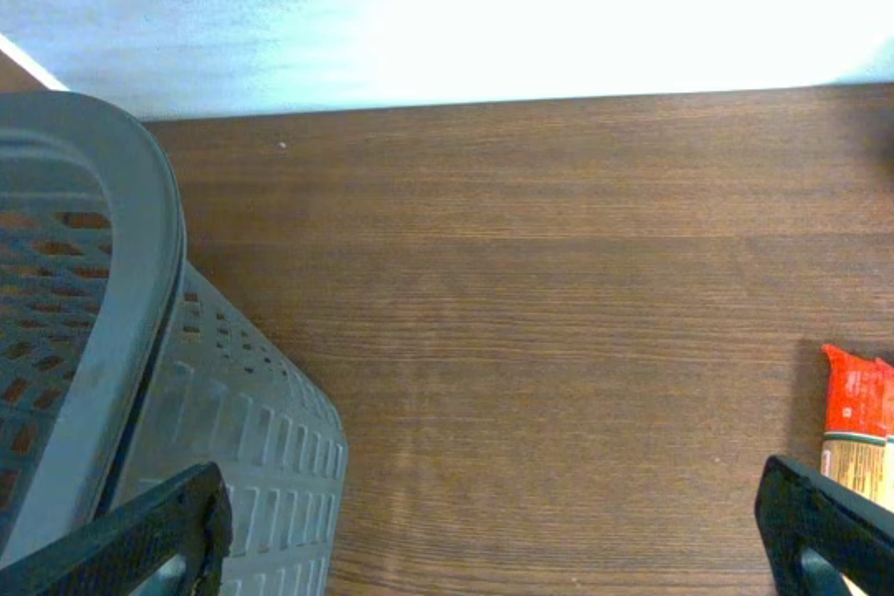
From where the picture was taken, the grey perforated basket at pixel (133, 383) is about 14 cm away.
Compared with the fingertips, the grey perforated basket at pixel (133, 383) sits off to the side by 10 cm to the left.
